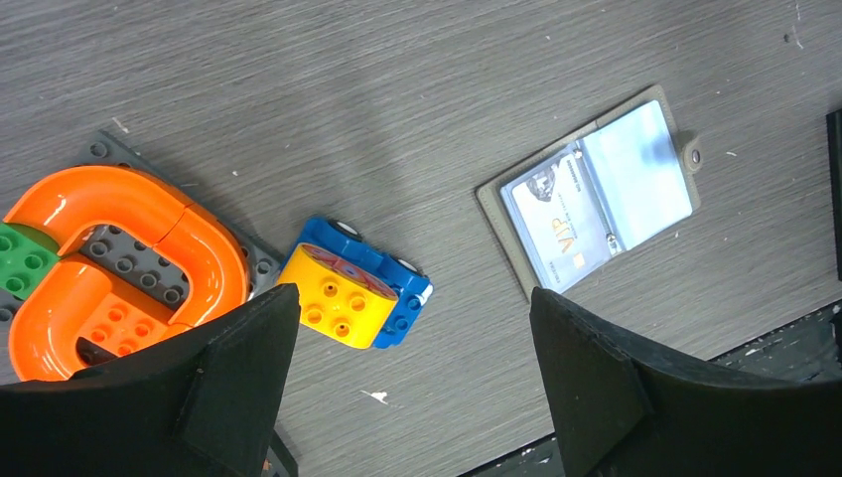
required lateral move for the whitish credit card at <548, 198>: Right.
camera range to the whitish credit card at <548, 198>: 0.301 m.
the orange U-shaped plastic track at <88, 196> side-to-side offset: Left: 0.178 m.
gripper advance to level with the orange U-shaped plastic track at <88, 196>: 0.087 m.
